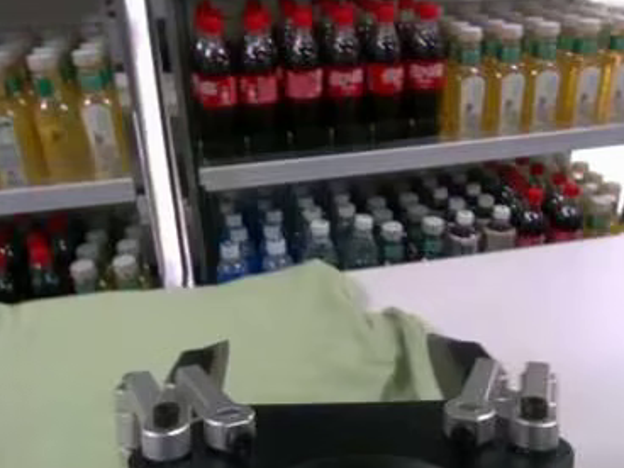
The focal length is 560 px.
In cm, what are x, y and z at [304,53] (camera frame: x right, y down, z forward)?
(-1.2, -29.1, 90.4)

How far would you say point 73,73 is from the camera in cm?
90.2

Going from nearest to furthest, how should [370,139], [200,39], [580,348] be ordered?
1. [580,348]
2. [200,39]
3. [370,139]

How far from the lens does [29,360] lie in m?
0.360

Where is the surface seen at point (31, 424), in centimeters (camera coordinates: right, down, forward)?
(-15.4, 10.5, 30.8)

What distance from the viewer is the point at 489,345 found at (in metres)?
0.356

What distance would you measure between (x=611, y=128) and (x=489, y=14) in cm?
32.9

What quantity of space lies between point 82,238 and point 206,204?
312 millimetres

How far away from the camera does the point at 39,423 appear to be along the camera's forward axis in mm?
310

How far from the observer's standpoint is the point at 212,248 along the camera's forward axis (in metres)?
1.046

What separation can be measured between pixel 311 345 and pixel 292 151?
634 mm

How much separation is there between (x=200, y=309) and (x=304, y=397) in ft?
0.395

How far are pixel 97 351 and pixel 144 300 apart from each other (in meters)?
0.061

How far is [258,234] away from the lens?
1094mm

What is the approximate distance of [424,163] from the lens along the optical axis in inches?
38.82

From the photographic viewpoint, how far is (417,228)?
1064mm

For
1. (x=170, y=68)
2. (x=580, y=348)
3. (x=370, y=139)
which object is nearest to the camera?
(x=580, y=348)

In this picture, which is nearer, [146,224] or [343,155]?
[146,224]

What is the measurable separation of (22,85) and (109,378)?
717 millimetres

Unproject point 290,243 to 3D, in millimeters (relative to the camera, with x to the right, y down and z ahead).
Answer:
(-40, 18, 1070)

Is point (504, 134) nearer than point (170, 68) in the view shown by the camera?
No

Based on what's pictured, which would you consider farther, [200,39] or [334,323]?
[200,39]

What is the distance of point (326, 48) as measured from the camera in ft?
3.008
